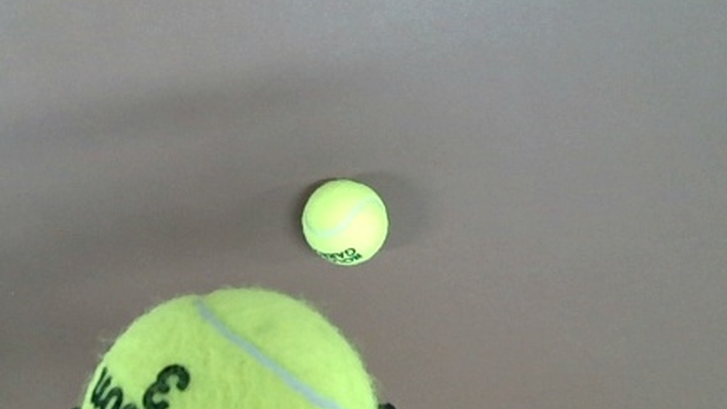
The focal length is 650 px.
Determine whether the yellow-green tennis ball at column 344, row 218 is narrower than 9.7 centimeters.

Yes.

